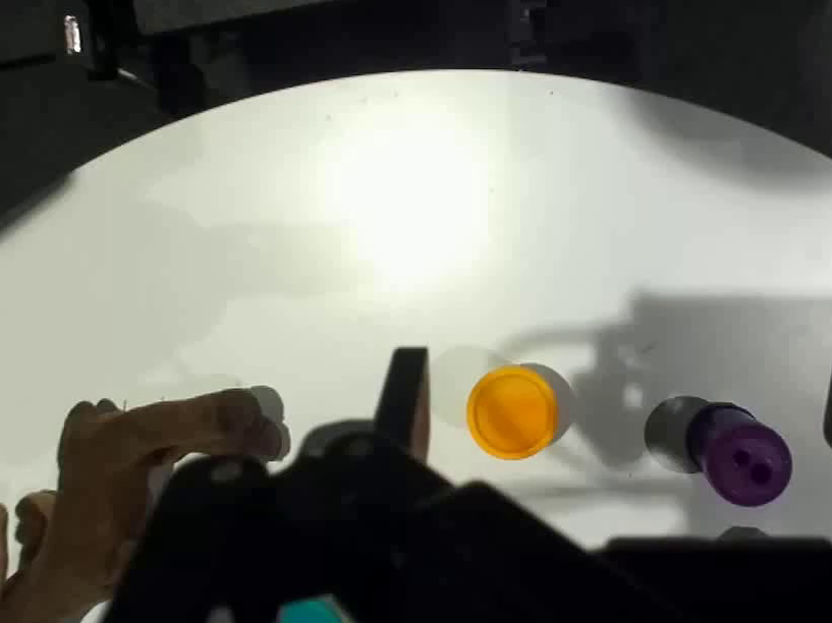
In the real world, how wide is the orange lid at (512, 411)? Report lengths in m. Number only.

0.048

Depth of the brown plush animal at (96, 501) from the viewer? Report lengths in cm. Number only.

42.5

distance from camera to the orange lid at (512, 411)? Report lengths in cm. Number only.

40.1

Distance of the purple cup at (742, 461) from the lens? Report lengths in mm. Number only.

402

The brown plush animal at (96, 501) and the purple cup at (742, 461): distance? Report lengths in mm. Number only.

362

